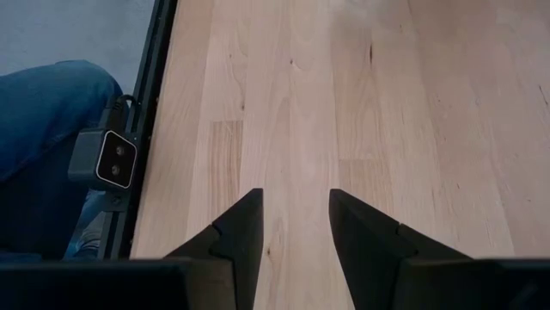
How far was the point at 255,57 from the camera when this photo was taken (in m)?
0.31

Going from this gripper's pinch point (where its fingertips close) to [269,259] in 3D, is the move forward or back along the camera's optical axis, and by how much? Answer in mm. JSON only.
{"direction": "forward", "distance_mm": 131}

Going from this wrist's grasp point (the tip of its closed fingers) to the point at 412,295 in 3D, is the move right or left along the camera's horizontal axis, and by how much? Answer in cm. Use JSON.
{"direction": "right", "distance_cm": 1.7}

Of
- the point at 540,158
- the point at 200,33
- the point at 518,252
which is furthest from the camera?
the point at 200,33

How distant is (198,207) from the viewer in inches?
10.24

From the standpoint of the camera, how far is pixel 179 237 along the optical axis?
9.92 inches

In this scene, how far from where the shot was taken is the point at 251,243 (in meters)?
0.08

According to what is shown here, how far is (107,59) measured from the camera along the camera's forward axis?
16.38 inches

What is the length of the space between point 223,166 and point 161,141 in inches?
2.84

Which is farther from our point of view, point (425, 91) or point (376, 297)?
point (425, 91)

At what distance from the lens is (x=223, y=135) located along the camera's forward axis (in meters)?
0.28

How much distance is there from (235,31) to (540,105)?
328 mm

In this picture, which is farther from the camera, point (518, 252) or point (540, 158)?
point (540, 158)

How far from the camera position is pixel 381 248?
6.6cm

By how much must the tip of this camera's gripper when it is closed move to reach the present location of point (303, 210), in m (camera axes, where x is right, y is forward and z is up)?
(0.017, 0.143, -0.032)

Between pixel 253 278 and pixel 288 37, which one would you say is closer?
pixel 253 278

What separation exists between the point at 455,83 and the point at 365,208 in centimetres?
27.1

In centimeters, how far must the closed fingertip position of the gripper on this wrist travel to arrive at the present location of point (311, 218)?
14.8

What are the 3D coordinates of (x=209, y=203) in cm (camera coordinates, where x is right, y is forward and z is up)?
(-6.0, 26.1, -4.6)

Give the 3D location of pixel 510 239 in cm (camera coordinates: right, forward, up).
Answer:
(20.0, 23.3, -7.2)

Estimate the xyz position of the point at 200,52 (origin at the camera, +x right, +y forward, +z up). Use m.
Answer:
(-0.085, 0.321, 0.117)

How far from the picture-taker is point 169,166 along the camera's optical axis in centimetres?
27.6

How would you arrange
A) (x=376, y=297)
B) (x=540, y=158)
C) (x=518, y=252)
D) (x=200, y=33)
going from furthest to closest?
(x=200, y=33)
(x=540, y=158)
(x=518, y=252)
(x=376, y=297)

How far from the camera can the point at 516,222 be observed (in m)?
0.24

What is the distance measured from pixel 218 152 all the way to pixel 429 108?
216 millimetres

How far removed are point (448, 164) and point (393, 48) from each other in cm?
13.8

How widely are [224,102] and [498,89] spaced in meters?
0.28
